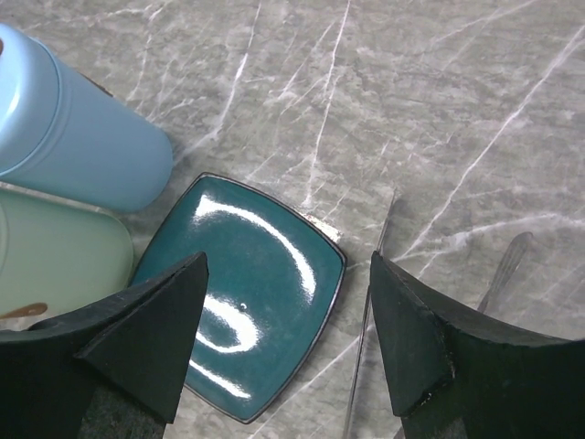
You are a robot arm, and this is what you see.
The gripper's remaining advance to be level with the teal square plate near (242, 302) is 0.07 meters.
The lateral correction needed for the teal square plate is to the left.
